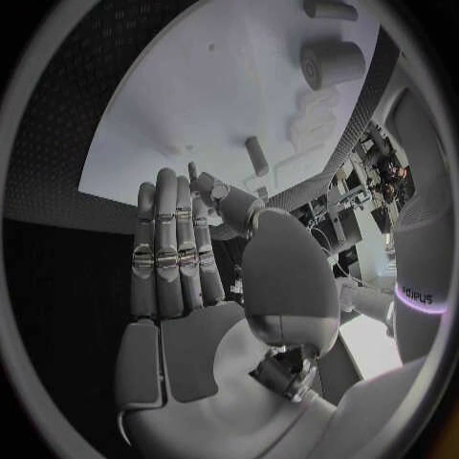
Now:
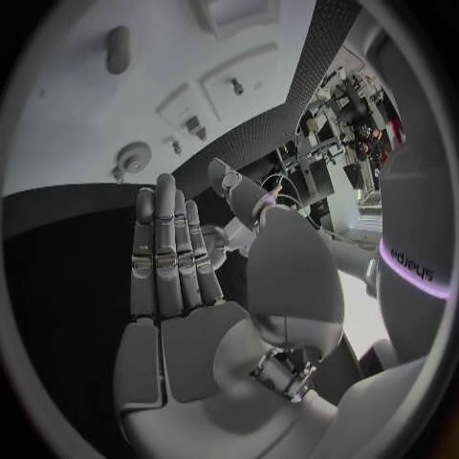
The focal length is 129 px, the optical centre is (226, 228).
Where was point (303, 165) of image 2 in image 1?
[332, 214]
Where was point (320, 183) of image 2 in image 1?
[349, 230]
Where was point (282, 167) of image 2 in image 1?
[312, 216]
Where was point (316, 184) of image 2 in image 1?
[344, 231]
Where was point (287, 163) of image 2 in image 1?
[317, 212]
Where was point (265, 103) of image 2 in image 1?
[308, 174]
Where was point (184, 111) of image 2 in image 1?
[258, 181]
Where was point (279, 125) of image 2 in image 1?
[315, 185]
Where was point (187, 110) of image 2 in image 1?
[260, 181]
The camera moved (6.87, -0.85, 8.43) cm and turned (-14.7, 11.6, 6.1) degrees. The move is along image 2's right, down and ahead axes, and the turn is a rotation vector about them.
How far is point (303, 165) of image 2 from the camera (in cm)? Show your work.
Match in image 1: (332, 214)
Lens distortion: too large to triangulate
Depth by eye ≈ 106.1 cm
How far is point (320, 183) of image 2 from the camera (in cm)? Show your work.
Match in image 1: (349, 230)
Lens distortion: too large to triangulate
Depth by eye ≈ 105.8 cm
